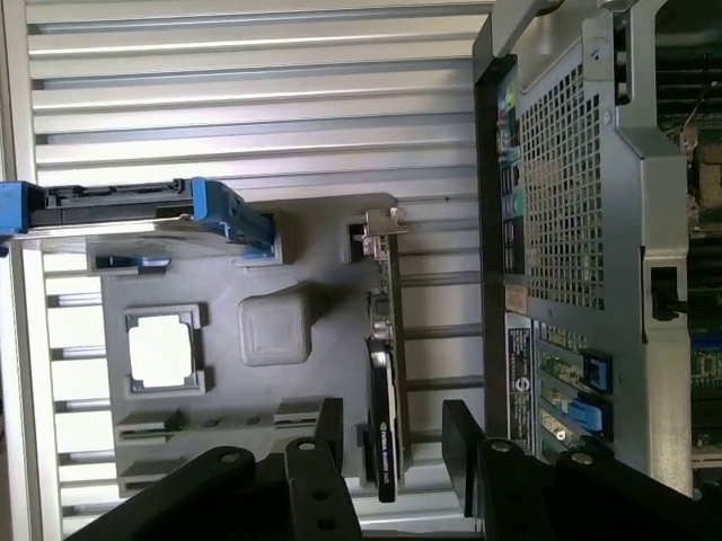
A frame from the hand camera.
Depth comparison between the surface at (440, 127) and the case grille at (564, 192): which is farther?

The surface at (440, 127)

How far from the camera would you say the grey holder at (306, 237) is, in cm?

32.3 cm

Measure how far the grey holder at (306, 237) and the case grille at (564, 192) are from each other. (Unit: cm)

17.6 cm

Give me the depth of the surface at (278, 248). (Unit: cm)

28.6 cm

